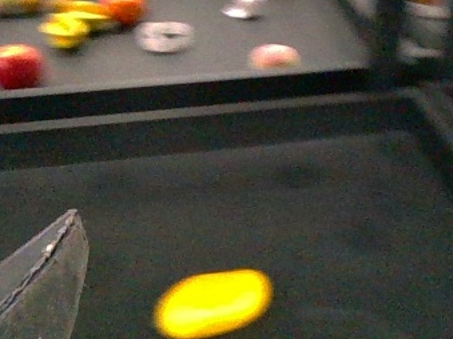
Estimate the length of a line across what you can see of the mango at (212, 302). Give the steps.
Actual size ≈ 6.4 cm
Edges: (208, 273), (217, 333)
Apparent size = √((217 − 208)² + (333 − 273)²) = 61 px
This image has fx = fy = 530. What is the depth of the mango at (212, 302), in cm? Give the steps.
Distance = focal length × actual size / apparent size = 530 × 6.4 / 61 = 55.6 cm
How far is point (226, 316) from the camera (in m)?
0.55
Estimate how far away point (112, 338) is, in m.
0.56
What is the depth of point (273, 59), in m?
0.98
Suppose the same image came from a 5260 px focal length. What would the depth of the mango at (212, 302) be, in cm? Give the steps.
Distance = focal length × actual size / apparent size = 5260 × 6.4 / 61 = 551.9 cm
